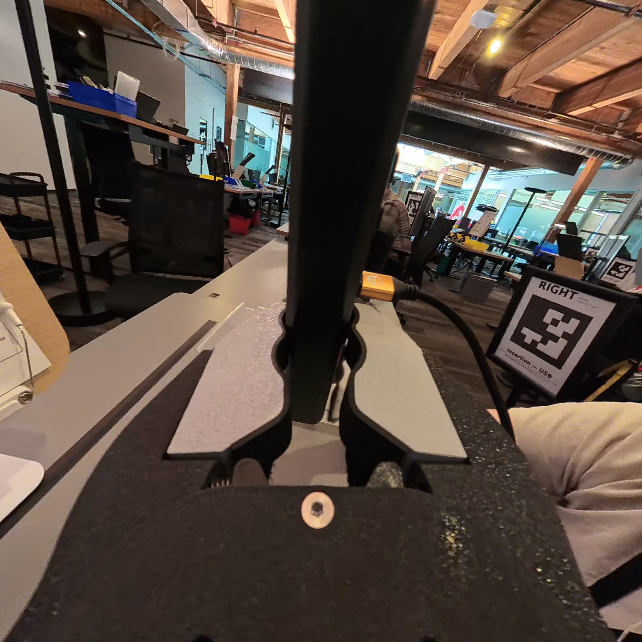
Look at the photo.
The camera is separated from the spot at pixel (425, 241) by 7.4 feet.
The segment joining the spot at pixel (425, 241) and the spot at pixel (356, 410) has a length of 8.0 feet.
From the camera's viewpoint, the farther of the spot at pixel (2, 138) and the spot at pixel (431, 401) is the spot at pixel (2, 138).
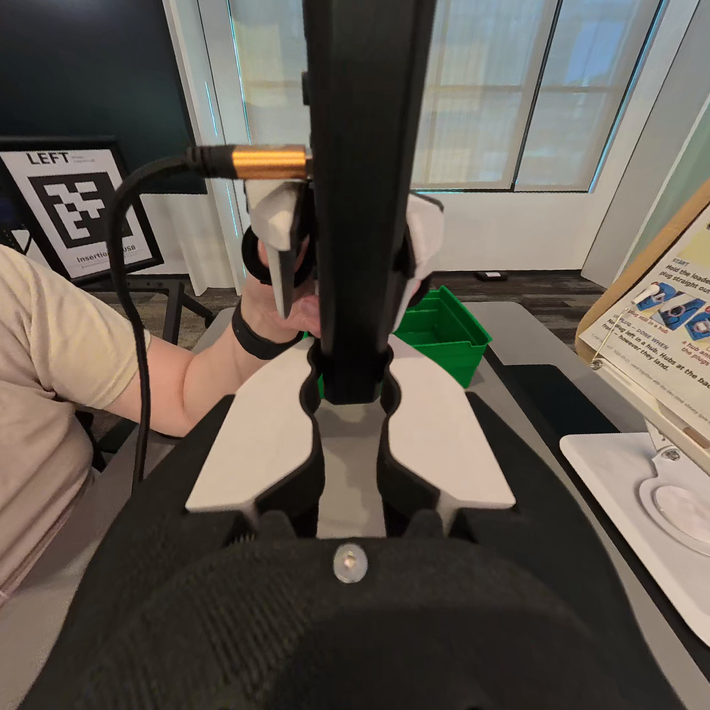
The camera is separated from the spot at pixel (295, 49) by 6.9 feet.
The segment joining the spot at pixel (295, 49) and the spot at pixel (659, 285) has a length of 9.4 feet.
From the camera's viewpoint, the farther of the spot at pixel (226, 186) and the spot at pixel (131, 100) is the spot at pixel (226, 186).
